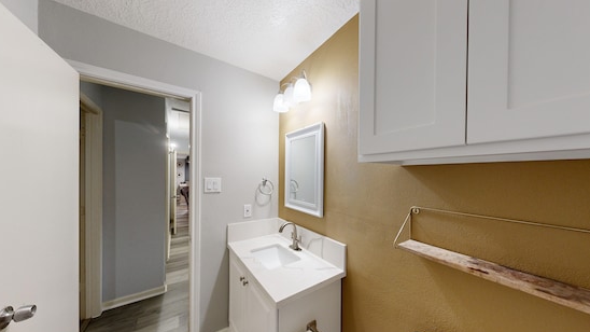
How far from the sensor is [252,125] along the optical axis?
1874 mm

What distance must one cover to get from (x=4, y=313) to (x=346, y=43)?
5.97 feet

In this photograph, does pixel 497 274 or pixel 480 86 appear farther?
pixel 497 274

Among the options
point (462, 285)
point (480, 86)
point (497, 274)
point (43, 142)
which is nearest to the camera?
point (480, 86)

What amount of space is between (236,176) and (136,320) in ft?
5.33

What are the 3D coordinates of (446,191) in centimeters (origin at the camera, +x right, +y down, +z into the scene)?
(62, 10, 77)

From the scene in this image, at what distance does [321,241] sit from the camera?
138 centimetres

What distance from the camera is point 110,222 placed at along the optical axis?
2175mm

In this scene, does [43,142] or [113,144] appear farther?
[113,144]

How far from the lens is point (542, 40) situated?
380mm

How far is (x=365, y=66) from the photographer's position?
77 centimetres

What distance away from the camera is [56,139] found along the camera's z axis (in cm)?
107

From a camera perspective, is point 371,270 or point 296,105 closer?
point 371,270

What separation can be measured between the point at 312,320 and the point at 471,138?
1.13 m

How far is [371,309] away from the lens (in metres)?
1.03

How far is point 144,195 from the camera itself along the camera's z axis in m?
2.36

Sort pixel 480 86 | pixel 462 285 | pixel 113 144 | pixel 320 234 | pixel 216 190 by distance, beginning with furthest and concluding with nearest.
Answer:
pixel 113 144 → pixel 216 190 → pixel 320 234 → pixel 462 285 → pixel 480 86

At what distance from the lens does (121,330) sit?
1821mm

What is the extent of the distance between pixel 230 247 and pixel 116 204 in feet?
4.59

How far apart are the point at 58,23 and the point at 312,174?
5.50 feet

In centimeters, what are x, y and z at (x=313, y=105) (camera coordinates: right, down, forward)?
(16, -44, 152)

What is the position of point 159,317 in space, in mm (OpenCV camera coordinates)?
(-1241, 1425, 1991)

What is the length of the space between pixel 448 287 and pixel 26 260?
1629 millimetres
